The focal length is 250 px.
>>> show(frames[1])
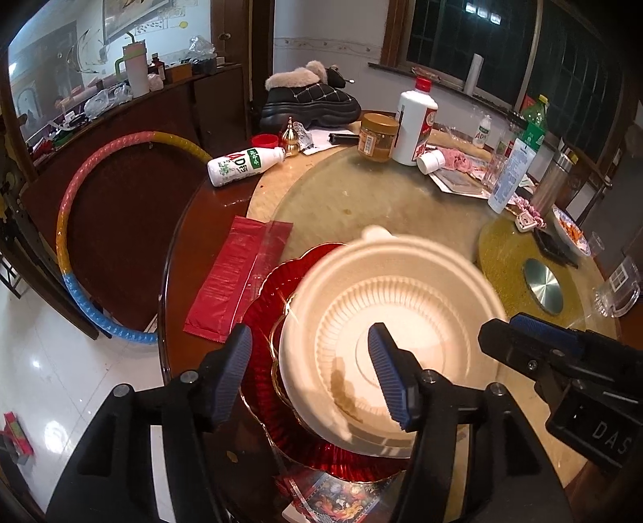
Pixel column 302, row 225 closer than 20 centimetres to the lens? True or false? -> false
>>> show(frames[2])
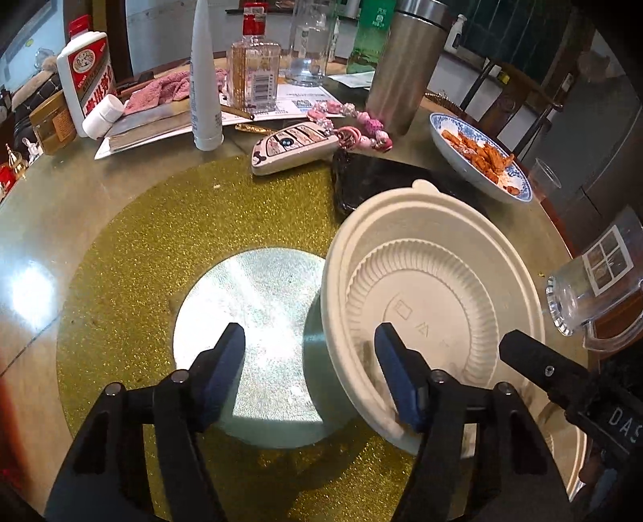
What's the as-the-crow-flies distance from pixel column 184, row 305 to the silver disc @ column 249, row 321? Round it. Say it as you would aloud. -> four centimetres
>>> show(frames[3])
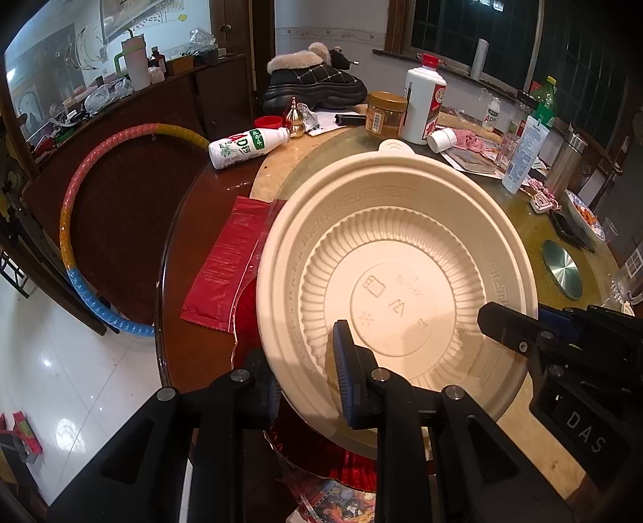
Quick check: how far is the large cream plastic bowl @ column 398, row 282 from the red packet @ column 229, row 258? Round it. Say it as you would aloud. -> eighteen centimetres
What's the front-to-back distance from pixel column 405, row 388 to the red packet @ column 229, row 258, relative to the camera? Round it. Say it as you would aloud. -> nineteen centimetres
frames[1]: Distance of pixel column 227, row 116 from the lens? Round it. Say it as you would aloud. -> one hundred eighteen centimetres
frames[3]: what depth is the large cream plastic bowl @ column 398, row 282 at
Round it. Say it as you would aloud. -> fourteen centimetres
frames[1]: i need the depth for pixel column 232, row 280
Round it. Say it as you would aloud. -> twenty-eight centimetres
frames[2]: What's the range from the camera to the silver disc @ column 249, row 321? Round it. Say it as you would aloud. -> thirteen centimetres
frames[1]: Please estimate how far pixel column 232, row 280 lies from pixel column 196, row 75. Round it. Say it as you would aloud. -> one hundred eighteen centimetres
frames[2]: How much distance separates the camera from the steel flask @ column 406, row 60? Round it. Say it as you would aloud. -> nineteen centimetres
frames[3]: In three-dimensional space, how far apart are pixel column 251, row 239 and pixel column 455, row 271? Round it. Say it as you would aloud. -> twenty-one centimetres
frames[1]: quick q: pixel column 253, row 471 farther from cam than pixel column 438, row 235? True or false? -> false
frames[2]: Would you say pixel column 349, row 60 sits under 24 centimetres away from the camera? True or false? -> false
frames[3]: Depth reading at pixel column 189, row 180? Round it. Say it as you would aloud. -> one hundred three centimetres
